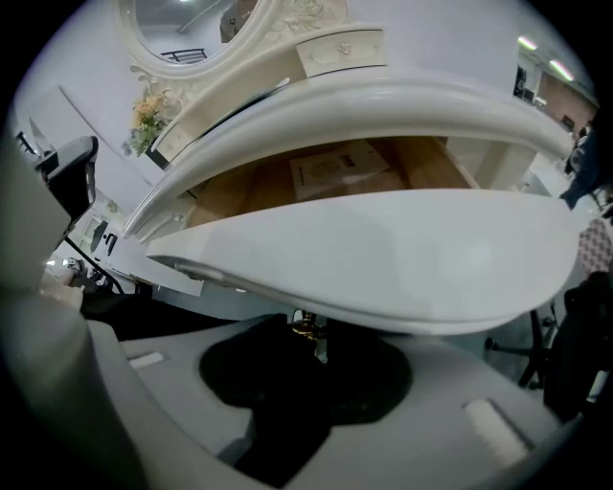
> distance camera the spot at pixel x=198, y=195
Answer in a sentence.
Measured from the camera, the spot at pixel x=198, y=195 is 200 mm away.
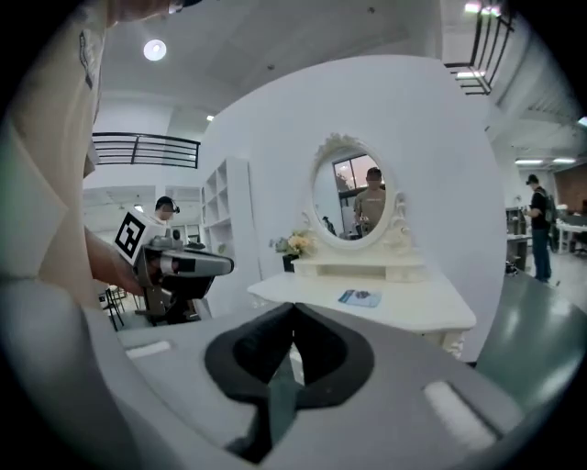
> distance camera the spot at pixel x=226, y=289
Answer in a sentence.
Measured from the camera, the spot at pixel x=226, y=289 is 1158 mm away.
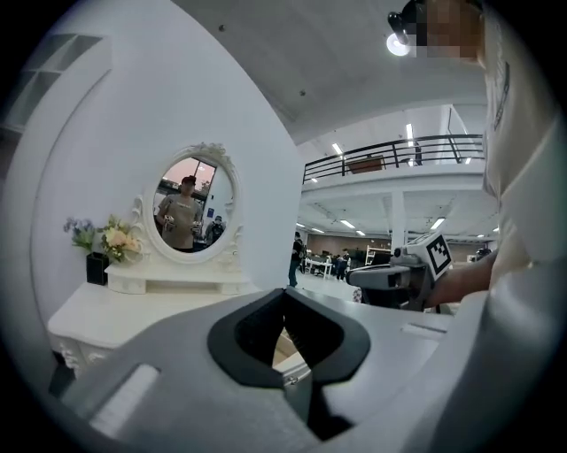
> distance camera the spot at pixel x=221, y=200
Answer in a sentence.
Measured from the camera, the spot at pixel x=221, y=200 is 826 mm away.
